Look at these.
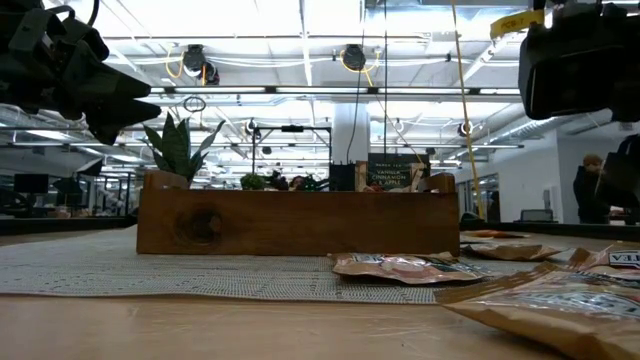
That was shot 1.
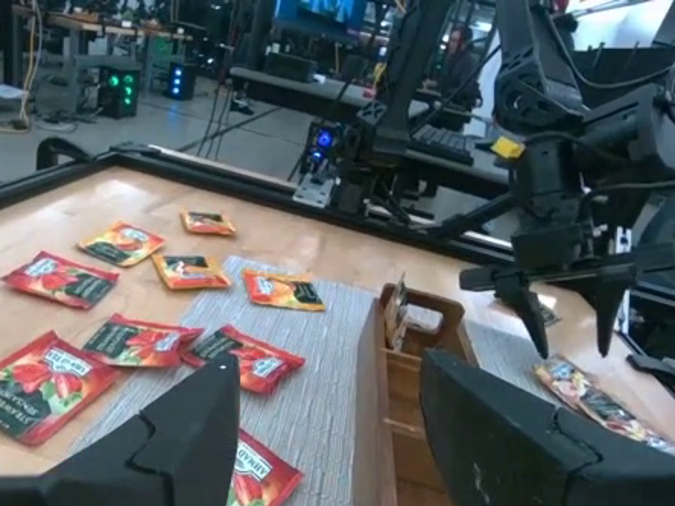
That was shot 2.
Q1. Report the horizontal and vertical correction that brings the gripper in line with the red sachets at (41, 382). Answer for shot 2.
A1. Left 158 mm; down 108 mm

